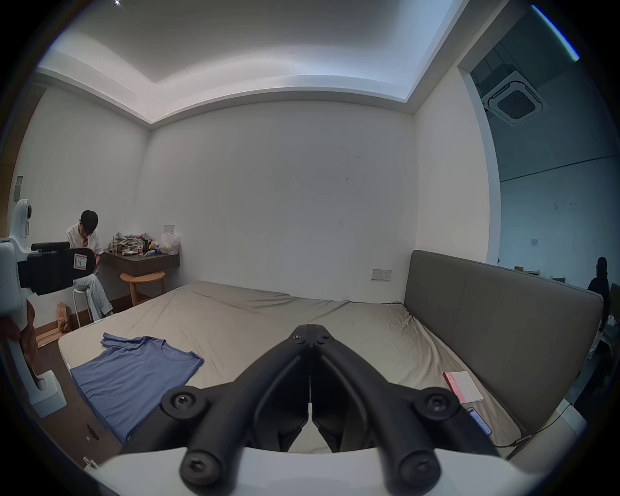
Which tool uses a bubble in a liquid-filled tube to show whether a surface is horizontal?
A spirit level
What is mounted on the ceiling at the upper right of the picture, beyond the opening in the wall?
An air conditioning unit
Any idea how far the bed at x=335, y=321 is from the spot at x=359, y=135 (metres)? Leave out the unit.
1.55
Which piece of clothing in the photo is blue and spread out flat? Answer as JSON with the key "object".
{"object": "shirt"}
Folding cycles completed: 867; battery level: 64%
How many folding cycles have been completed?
867 cycles
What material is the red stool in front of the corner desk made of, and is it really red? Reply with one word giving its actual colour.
Brown
